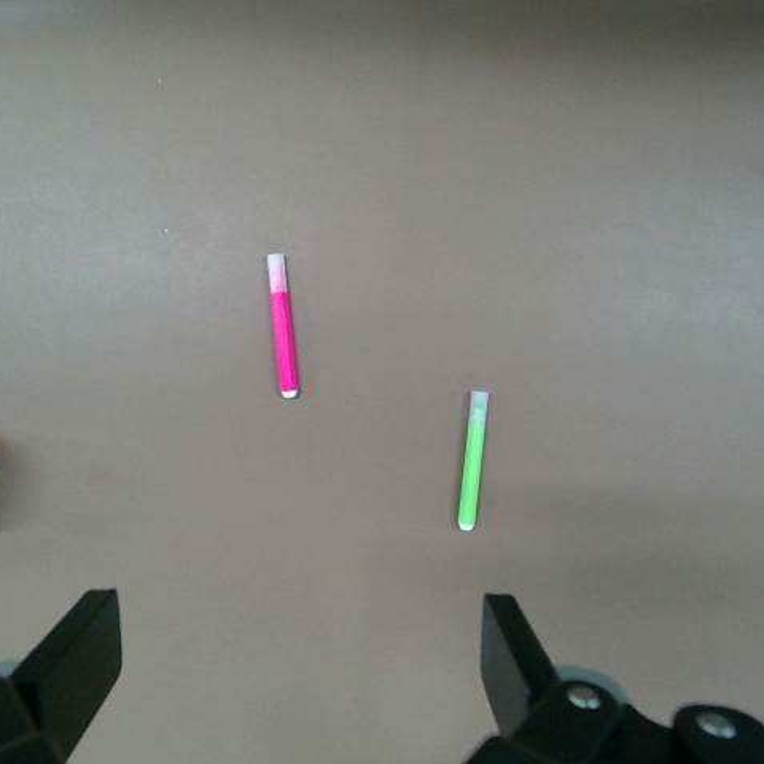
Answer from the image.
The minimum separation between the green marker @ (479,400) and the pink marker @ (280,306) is 159 millimeters.
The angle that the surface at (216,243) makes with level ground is 0°.
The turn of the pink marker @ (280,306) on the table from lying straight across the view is 85°.
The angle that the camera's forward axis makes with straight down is 5°.
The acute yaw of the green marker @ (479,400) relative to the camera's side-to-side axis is 85°.
